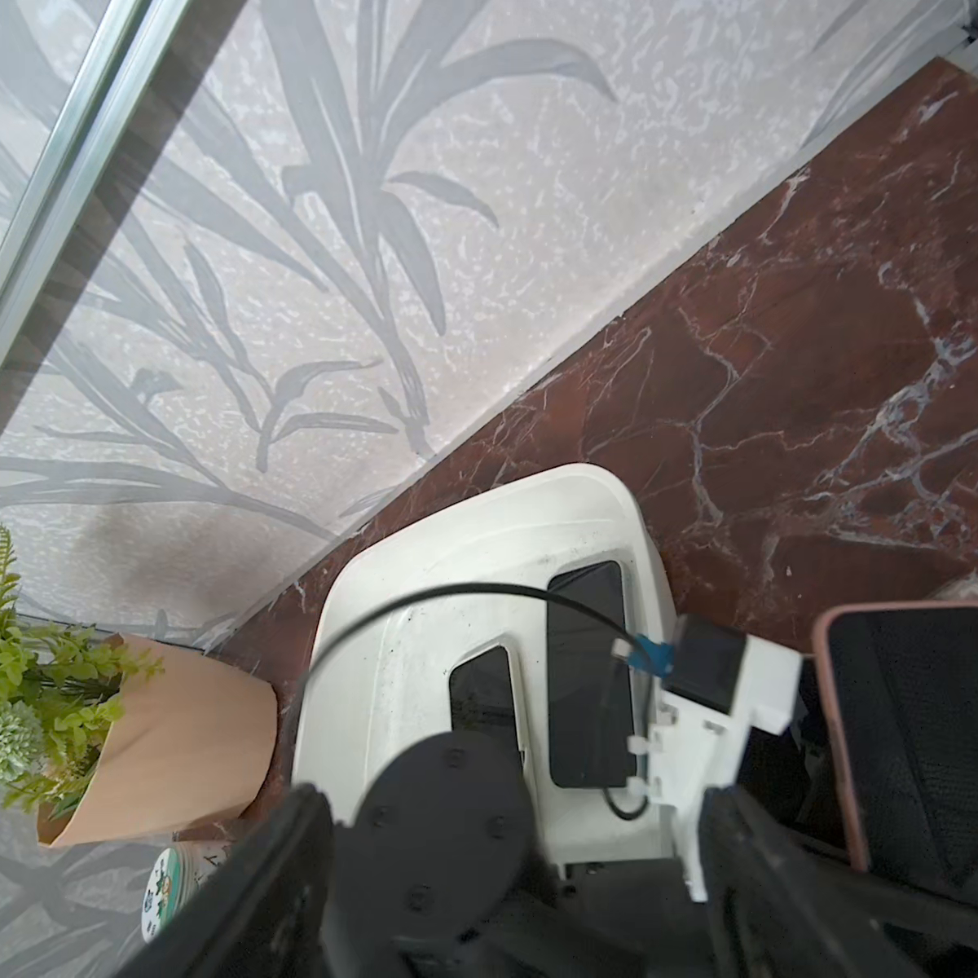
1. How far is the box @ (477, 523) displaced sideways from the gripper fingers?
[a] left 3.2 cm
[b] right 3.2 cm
[a]
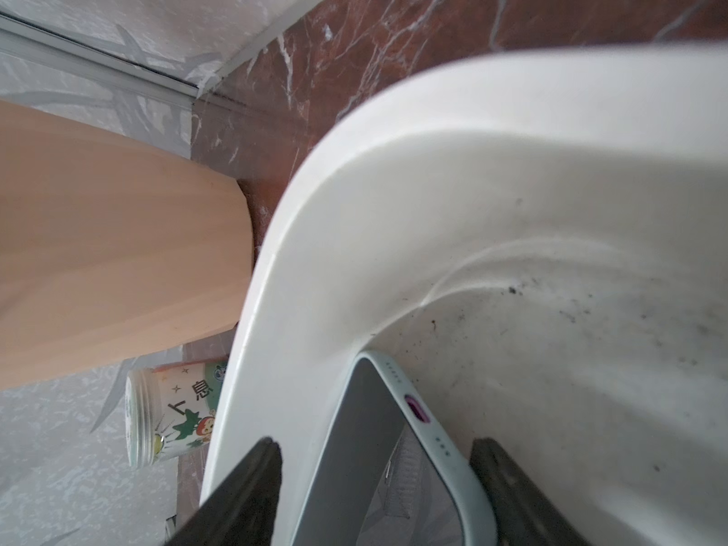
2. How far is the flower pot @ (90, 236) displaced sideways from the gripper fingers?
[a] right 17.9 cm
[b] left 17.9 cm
[b]
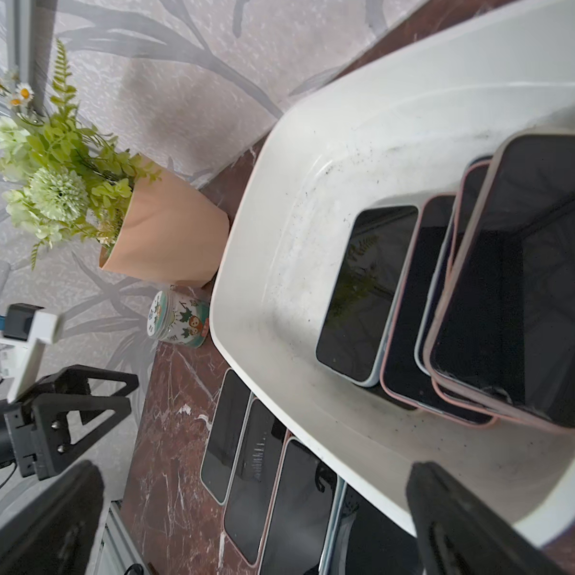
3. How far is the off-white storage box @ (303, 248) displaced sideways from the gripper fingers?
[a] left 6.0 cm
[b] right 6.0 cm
[b]
